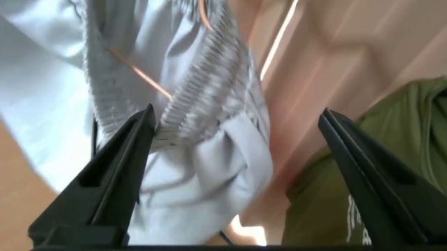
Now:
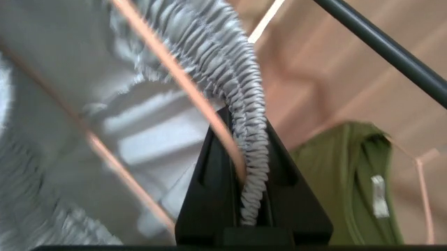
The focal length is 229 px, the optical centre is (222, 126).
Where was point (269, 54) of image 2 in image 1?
[310, 29]
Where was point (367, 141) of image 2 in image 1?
[440, 96]
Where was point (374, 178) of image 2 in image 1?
out of view
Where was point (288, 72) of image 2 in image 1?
[333, 43]
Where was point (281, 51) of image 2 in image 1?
[322, 23]
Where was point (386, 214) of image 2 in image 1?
out of view
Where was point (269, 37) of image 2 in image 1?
[306, 12]
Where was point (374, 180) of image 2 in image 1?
out of view
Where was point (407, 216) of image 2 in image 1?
out of view
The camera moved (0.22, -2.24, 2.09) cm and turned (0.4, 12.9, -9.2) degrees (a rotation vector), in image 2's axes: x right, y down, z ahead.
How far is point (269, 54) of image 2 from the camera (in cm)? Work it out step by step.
Same point in image 1: (310, 29)
Lens distortion: small
Corrected for the turn = (310, 29) rotated by (-0.4, -12.9, 9.2) degrees = (268, 47)
Parallax in y = 47 - 54 = -7 px, too small to triangulate
Depth ≈ 52.5 cm
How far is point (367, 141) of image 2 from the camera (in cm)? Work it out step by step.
Same point in image 1: (440, 96)
Lens distortion: small
Corrected for the turn = (440, 96) rotated by (-0.4, -12.9, 9.2) degrees = (359, 128)
Parallax in y = 128 - 141 = -13 px
Pixels from centre = 128 - 126 = 2 px
Depth = (focal length * move down - pixels from centre * move ahead) / parallax = (229 * (-2.24) - 2 * 2.09) / (-13) = (-512.96 - 4.18) / (-13) = -517.14 / (-13) = 39.8 cm
